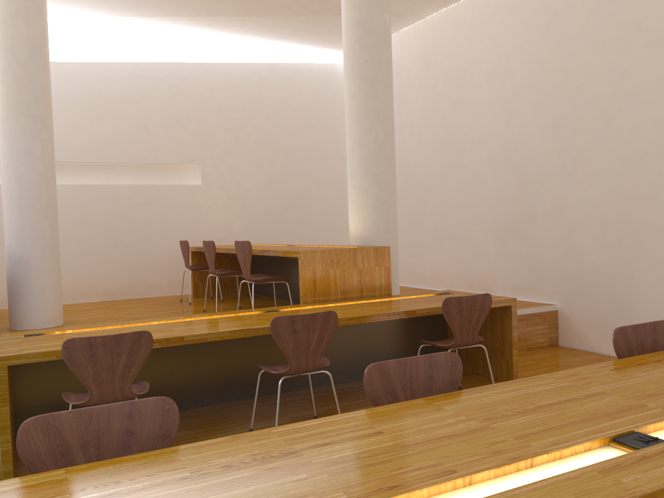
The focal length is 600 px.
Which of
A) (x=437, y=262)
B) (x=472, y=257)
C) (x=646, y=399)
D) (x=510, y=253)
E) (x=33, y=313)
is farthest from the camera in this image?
(x=437, y=262)

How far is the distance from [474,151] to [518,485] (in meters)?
5.44

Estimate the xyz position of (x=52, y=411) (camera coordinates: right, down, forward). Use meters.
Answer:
(-1.63, 0.95, 3.50)

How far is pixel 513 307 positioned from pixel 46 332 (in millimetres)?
2982

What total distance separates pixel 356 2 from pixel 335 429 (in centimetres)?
431

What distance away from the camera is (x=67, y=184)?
22.7 ft

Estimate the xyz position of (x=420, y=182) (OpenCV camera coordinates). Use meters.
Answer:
(1.07, -0.80, 7.21)

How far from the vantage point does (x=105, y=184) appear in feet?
24.0

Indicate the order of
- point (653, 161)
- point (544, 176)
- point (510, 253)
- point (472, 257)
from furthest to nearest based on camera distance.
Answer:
point (472, 257) → point (510, 253) → point (544, 176) → point (653, 161)

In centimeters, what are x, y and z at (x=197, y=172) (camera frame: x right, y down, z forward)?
(-175, -99, 779)

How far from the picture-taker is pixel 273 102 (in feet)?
26.5

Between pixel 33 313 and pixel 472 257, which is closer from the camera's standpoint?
pixel 33 313

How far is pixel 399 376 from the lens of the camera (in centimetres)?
196

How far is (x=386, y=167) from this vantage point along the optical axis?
201 inches

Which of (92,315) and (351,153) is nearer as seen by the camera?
(351,153)

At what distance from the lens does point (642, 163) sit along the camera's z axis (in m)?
4.65

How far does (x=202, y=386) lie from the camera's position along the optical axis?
3.90 m

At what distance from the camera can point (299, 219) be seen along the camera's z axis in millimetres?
8267

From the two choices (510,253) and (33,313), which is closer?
(33,313)

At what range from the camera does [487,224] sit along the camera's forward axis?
6.21 metres

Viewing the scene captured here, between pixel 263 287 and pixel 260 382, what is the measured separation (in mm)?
2995

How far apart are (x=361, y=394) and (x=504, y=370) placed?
41.4 inches

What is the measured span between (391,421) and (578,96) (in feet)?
14.4
